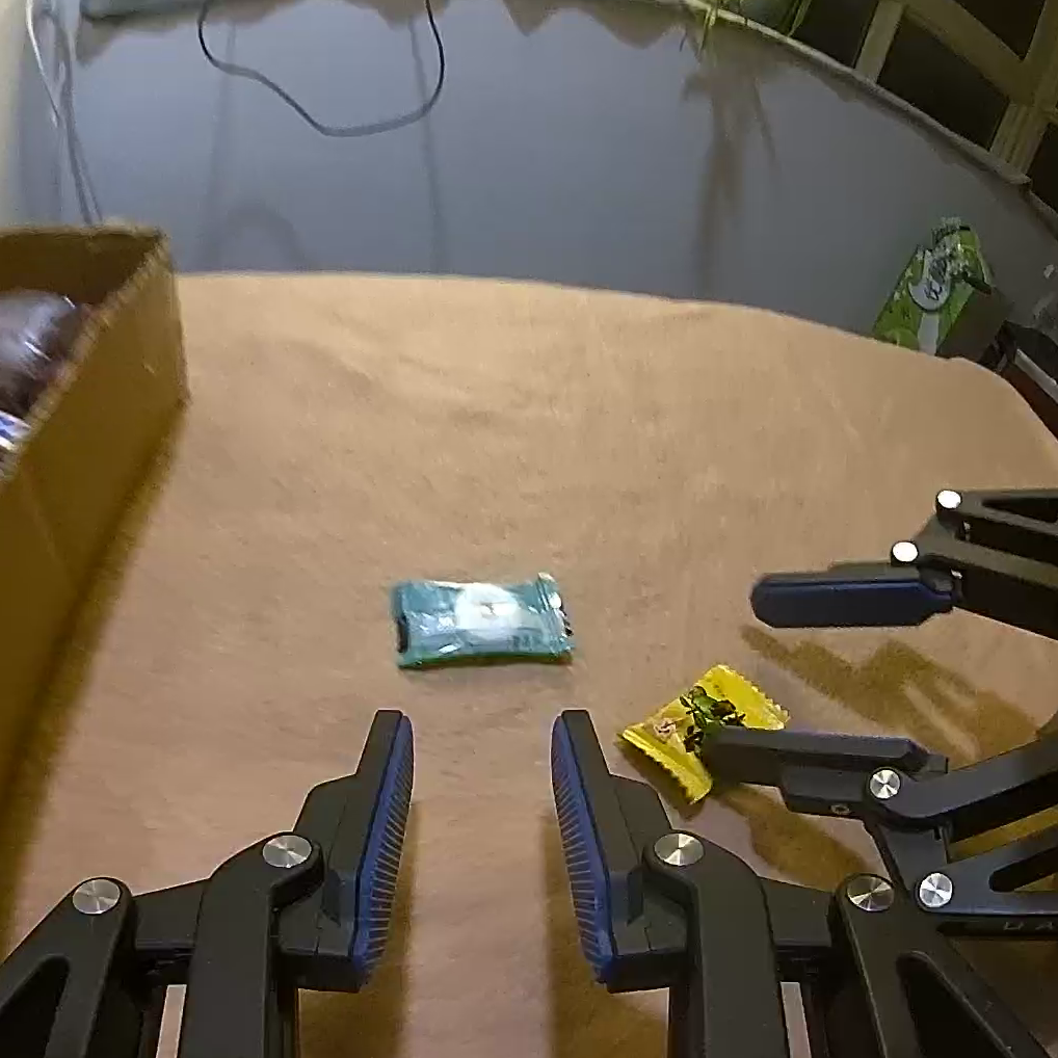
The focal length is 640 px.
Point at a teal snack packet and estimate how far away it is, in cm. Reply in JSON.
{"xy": [481, 622], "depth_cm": 15.6}
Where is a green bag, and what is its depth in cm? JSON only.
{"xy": [937, 284], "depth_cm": 61.7}
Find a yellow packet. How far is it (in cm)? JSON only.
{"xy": [691, 722], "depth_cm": 14.8}
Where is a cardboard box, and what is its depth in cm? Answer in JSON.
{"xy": [7, 538], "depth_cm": 10.1}
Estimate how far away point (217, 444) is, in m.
0.180
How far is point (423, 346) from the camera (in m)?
0.228
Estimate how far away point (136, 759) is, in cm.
11.9
